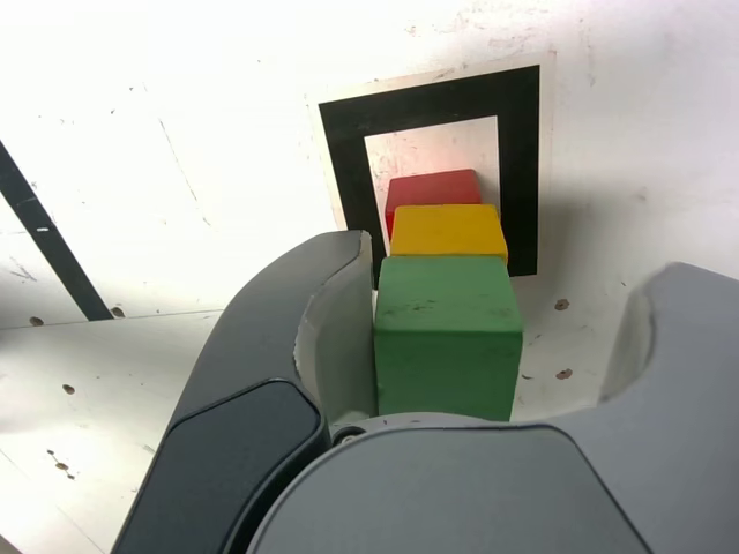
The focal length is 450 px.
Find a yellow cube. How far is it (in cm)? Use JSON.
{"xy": [448, 227], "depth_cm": 16.4}
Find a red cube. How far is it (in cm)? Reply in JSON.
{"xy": [430, 186], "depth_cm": 20.9}
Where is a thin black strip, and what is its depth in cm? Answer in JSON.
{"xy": [40, 230], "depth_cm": 26.3}
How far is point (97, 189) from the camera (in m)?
0.244
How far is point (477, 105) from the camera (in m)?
0.201
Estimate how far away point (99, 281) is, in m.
0.280
